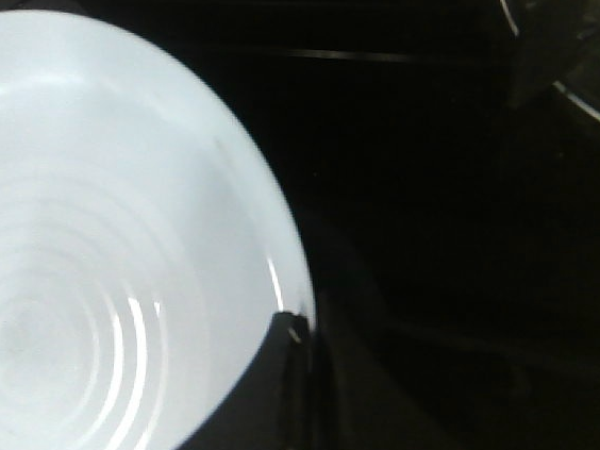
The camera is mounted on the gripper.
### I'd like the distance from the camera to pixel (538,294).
15.7 cm

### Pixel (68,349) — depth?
13.2 cm

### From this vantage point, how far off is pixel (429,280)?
16.7 cm

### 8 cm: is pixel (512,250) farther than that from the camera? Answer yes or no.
Yes

